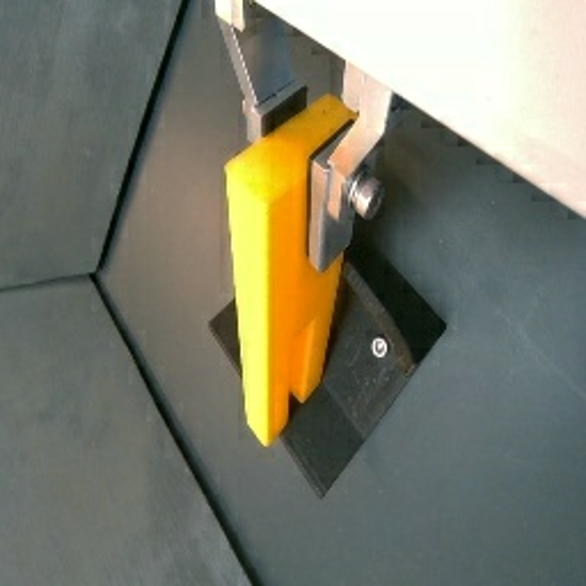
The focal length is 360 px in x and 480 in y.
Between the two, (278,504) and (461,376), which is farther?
(278,504)

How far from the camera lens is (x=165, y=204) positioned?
335mm

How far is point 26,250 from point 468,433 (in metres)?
0.435

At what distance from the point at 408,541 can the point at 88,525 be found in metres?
0.271

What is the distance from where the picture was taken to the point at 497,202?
0.623ft

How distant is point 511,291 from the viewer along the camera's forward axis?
0.622ft

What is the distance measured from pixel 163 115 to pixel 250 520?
0.283m

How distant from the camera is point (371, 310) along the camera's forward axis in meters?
0.170

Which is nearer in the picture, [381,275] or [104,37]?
[381,275]

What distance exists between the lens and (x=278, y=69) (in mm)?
127

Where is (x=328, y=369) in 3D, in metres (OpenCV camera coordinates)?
(0.029, 0.040, 0.245)

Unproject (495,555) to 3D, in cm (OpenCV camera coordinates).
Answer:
(12.0, 11.3, 20.3)

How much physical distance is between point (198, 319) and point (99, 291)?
16.2 cm

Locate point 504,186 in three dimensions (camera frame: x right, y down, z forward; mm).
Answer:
(116, -42, 188)

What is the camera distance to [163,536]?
310 millimetres

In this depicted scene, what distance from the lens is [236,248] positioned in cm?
13.5

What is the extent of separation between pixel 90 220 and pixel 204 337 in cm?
16.5

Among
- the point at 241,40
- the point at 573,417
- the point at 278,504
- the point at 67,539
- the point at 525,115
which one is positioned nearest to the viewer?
the point at 525,115

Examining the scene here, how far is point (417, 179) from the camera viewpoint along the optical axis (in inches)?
8.33

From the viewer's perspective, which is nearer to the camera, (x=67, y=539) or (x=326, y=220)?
(x=326, y=220)

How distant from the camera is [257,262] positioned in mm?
129

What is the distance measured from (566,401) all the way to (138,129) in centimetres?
35.8

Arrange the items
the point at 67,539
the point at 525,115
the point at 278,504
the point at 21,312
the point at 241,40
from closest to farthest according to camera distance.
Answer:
1. the point at 525,115
2. the point at 241,40
3. the point at 278,504
4. the point at 67,539
5. the point at 21,312
